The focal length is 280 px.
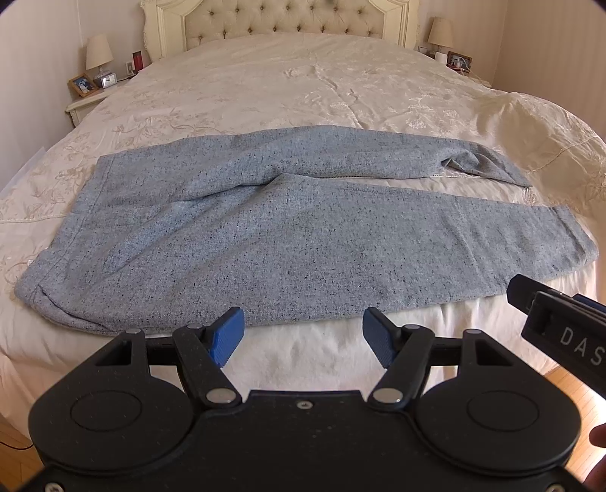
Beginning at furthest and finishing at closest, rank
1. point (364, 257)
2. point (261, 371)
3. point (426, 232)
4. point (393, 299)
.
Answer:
point (426, 232) → point (364, 257) → point (393, 299) → point (261, 371)

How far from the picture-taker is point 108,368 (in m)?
0.060

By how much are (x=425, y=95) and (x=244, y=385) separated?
0.927 meters

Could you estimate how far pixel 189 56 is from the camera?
1.181 metres

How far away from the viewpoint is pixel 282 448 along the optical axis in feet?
0.148

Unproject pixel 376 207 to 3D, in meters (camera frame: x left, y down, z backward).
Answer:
(-0.092, -0.050, -0.356)

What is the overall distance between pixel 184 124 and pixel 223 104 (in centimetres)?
13.8

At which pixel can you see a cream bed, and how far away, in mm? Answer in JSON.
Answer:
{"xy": [303, 87], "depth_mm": 731}

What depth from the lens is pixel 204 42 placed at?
1.414 meters

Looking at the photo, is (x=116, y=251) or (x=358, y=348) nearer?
(x=358, y=348)

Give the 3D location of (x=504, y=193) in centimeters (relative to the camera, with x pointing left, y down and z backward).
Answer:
(-36.0, -9.6, -41.4)

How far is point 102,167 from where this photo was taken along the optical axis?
1.297 ft

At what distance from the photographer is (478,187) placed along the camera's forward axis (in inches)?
16.64

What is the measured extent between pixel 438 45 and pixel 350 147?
195.2 cm

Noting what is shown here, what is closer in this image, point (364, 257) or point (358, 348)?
point (358, 348)

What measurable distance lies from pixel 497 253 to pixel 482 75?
248.3 centimetres

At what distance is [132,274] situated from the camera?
25.6cm

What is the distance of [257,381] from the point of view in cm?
21.0
